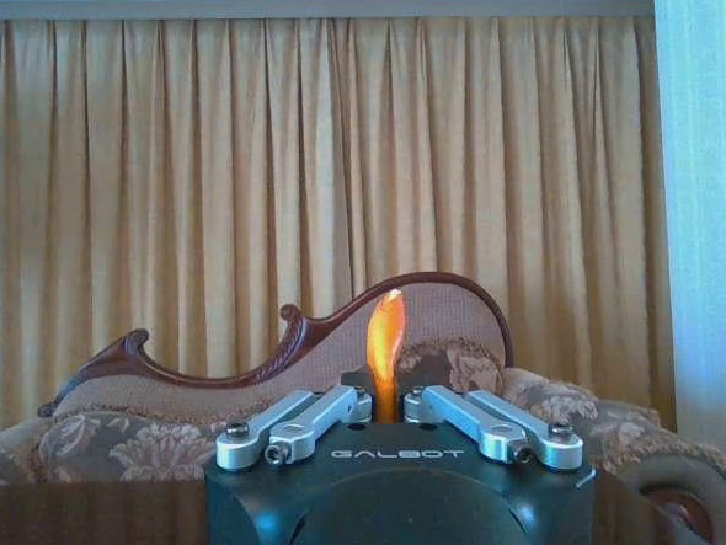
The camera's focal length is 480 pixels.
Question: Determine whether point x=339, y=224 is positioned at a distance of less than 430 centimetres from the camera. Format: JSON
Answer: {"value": true}

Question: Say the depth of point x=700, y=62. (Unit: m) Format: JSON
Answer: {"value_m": 1.750}

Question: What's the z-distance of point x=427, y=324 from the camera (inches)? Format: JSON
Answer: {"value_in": 67.4}

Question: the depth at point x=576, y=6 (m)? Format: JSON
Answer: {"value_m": 2.325}

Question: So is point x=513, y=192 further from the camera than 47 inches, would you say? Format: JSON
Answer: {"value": true}

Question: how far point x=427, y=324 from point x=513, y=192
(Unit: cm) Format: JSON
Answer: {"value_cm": 101.5}

